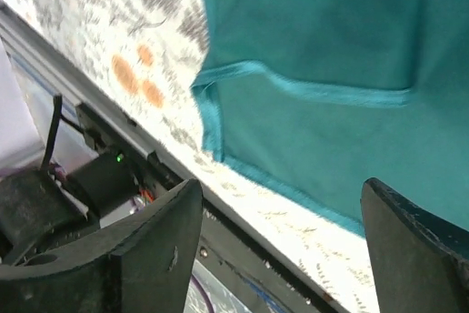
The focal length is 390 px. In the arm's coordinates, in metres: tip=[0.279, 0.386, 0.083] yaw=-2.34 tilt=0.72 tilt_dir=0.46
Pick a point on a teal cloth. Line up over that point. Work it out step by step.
Teal cloth: at (434, 59)
Where the gripper would land: (377, 102)
Gap right in the image ≈ 0.022 m
Gap up in the image ≈ 0.031 m
Image right, in the arm's axes = (cos(yaw), sin(yaw)) = (cos(-2.34), sin(-2.34)) = (-0.696, -0.718)
Image up, in the arm's axes = (-sin(yaw), cos(yaw)) = (0.718, -0.696)
Move = gap right × image right + gap up × image up = 0.022 × (-0.696, -0.718) + 0.031 × (0.718, -0.696) = (0.007, -0.037) m
Goal = tip + move = (0.279, 0.386) + (0.007, -0.037) = (0.286, 0.349) m
Distance to move = √(0.007² + (-0.037)²) = 0.038 m
Lined up to begin with (within 0.02 m)? 0.038 ≥ 0.02, so no
